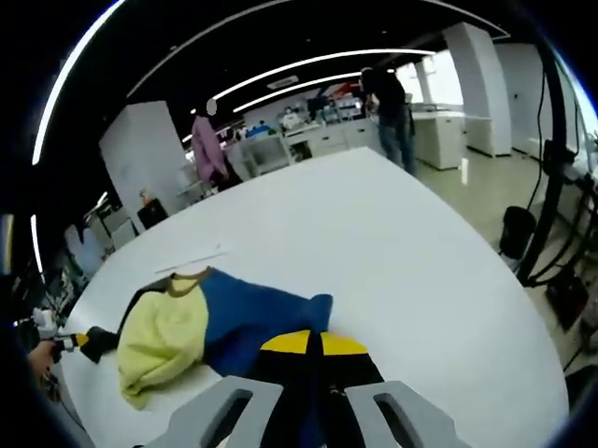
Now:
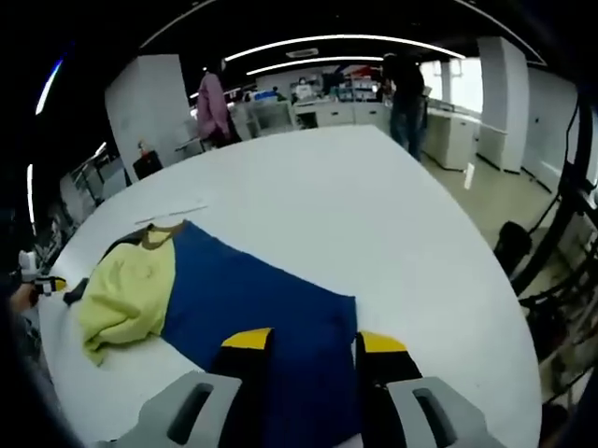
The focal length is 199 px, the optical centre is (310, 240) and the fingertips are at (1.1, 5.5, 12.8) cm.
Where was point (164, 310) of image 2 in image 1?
[202, 346]
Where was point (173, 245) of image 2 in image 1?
[201, 290]
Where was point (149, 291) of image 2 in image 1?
[187, 332]
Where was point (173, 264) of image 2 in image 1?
[205, 306]
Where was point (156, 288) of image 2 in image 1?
[192, 329]
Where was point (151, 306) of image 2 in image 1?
[190, 345]
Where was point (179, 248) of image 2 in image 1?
[208, 292]
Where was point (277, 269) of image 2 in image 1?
[304, 298]
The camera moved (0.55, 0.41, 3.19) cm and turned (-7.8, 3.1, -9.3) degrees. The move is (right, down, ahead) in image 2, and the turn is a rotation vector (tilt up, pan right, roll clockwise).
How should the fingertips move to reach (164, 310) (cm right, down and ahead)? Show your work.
Match in image 1: (202, 346)
Lens distortion: too large to triangulate
Estimated depth: about 16.4 cm
Right of the camera: about -15.8 cm
Down from the camera: about 7.6 cm
Offset = (right, down, depth) - fingertips = (-15.8, 7.6, 16.4) - (1.1, 5.5, 12.8) = (-16.9, 2.1, 3.6) cm
Between the fingers? no
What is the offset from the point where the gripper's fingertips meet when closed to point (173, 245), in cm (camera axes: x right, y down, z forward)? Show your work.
Match in image 1: (201, 290)
Lens distortion: too large to triangulate
Estimated depth: about 25.9 cm
Right of the camera: about -21.6 cm
Down from the camera: about 0.8 cm
Offset = (right, down, depth) - fingertips = (-21.6, 0.8, 25.9) - (1.1, 5.5, 12.8) = (-22.7, -4.7, 13.1) cm
Between the fingers? no
